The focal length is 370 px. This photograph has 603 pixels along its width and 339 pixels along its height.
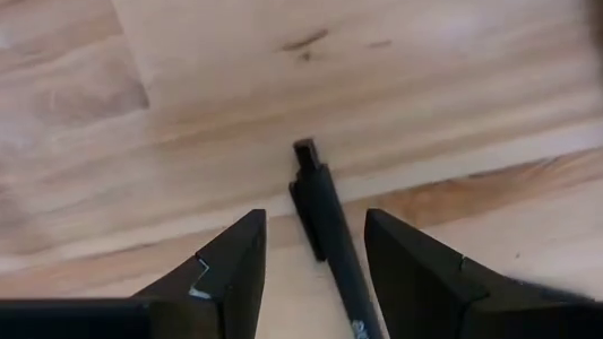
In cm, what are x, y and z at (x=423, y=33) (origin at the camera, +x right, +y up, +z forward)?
(3.2, 3.6, 9.7)

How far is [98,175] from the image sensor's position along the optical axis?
11.1 centimetres

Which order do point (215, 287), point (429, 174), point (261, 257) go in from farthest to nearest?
point (429, 174) → point (261, 257) → point (215, 287)

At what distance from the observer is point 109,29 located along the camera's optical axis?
0.096 metres

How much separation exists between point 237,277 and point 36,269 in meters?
0.100

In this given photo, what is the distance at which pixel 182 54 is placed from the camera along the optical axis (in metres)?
0.099

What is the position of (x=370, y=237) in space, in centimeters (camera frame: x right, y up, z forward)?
(1.8, -1.8, 9.9)

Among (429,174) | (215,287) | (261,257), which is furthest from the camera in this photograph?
(429,174)

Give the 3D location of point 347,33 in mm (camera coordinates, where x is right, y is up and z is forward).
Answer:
(12, 36, 97)

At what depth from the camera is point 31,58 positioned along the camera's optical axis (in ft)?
0.323

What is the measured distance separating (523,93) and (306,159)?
63 millimetres

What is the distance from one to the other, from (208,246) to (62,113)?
0.066 m

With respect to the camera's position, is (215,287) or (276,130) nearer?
(215,287)

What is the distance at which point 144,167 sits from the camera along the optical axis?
11.0 cm

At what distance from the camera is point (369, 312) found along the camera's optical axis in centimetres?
12.7

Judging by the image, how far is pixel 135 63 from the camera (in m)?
0.099

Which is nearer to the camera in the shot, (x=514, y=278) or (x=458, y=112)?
(x=458, y=112)

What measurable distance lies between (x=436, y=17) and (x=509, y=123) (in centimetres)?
3.8

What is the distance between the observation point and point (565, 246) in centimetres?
12.1

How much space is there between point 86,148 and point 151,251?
0.128ft

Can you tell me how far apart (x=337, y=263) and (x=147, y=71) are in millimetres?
82

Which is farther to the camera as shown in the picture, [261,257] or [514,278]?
[514,278]

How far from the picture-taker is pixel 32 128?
4.16 inches
